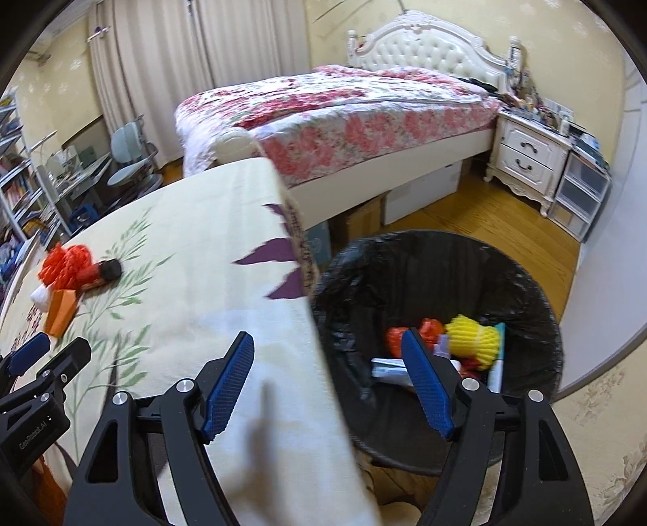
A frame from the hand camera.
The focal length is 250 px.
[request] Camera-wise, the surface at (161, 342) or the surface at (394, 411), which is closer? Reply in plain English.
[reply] Looks like the surface at (161, 342).
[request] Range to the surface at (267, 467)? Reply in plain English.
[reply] Depth: 9 cm.
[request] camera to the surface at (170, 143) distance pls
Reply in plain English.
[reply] Close to 206 cm.
